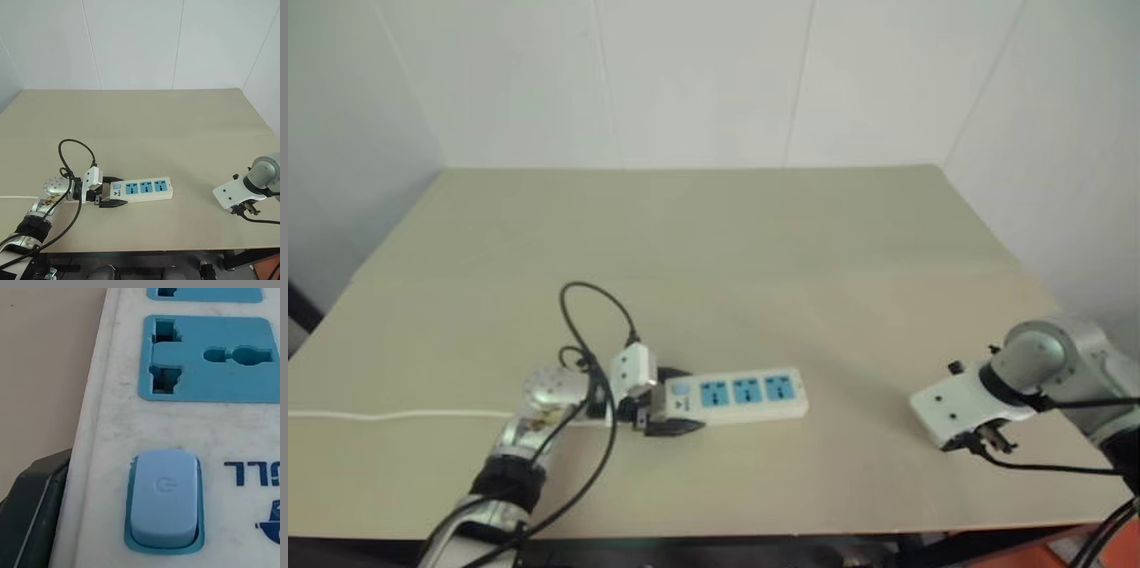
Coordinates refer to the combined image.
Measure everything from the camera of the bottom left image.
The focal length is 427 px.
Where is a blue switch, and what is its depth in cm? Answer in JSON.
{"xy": [165, 498], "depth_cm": 6.9}
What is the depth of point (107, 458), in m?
0.079
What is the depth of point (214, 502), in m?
0.072
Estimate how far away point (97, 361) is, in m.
0.102
